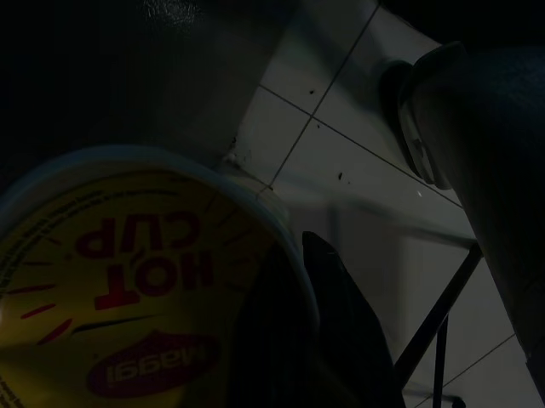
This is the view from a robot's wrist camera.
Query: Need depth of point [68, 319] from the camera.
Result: 9.7 centimetres
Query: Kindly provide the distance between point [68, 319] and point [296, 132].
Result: 57.3 centimetres
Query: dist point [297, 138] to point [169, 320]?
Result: 56.4 centimetres
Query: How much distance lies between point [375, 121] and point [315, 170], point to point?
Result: 13.8 centimetres
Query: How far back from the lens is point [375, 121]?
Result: 61.1 centimetres
